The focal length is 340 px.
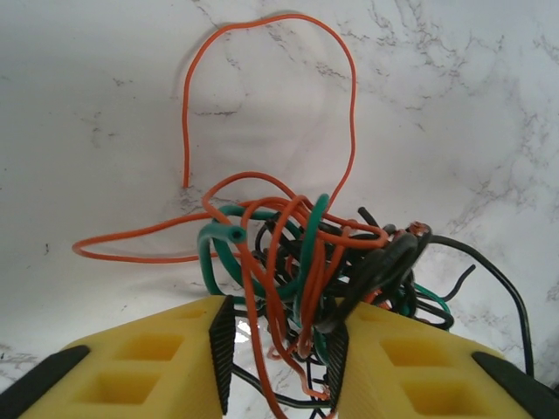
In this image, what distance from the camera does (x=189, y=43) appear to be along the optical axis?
135 mm

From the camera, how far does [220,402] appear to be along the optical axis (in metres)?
0.078

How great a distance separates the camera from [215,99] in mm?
142

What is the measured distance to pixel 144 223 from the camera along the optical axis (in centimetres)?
12.8

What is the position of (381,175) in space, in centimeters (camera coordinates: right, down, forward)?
(6.1, -1.9, 20.2)

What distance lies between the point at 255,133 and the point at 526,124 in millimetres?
294

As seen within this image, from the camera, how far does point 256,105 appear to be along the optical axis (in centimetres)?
15.3

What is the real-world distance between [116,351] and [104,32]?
10.8cm

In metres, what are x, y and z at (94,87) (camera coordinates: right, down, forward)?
(-0.063, -0.042, 0.117)

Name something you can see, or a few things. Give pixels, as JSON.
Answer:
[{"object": "cables", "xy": [297, 245]}]

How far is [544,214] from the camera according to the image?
0.347 metres

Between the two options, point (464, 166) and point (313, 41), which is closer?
point (313, 41)

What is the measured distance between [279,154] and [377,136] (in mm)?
71

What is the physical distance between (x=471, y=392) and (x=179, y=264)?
108 mm

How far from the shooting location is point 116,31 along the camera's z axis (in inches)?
4.72

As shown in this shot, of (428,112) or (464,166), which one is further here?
(464,166)

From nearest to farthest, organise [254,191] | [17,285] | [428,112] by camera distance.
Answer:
1. [17,285]
2. [254,191]
3. [428,112]

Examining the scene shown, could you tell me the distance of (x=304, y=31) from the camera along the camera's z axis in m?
0.166
